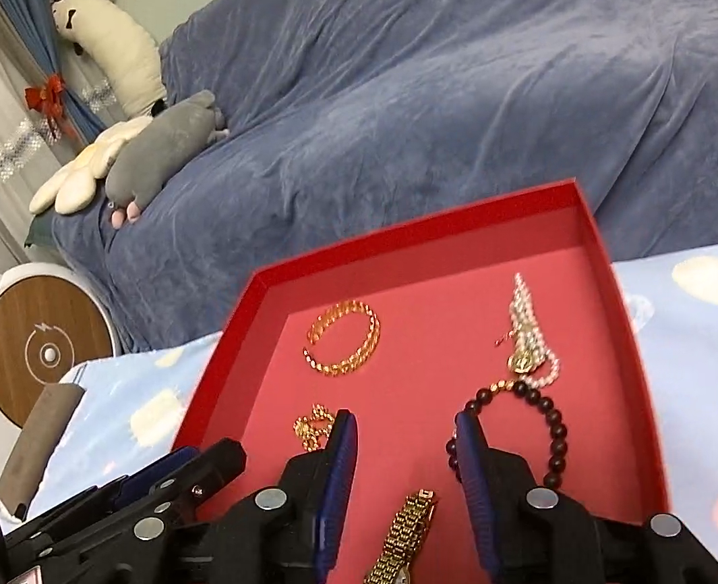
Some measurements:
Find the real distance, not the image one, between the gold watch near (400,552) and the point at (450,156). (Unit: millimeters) That's roughly 576 mm.
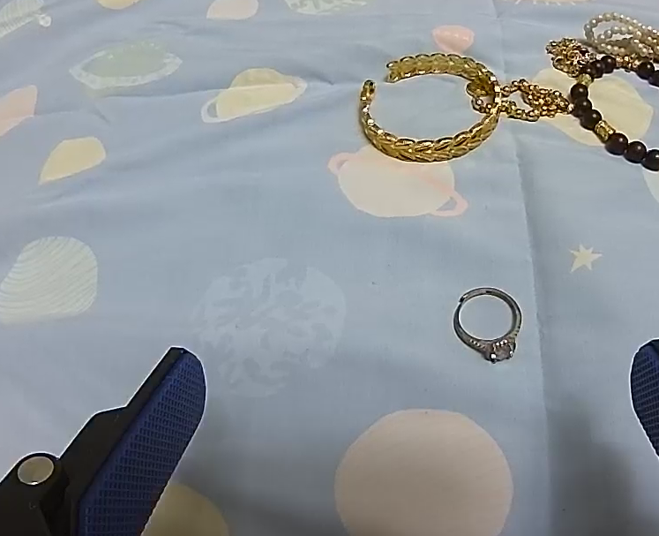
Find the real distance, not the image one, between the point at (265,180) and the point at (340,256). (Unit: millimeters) That's roughly 45 mm.
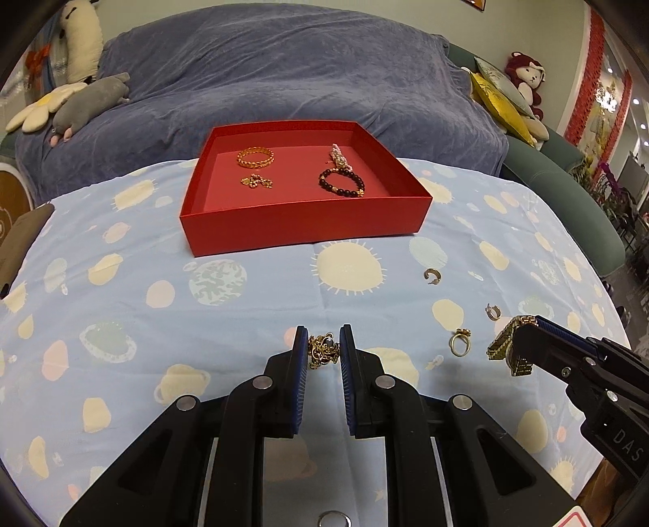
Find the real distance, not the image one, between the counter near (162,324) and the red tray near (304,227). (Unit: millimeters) That's roughly 150 mm.
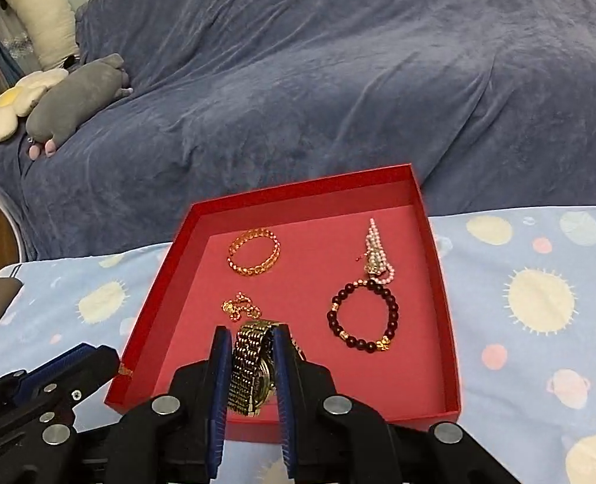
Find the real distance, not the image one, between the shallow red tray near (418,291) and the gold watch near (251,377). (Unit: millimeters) That's roughly 206 mm.
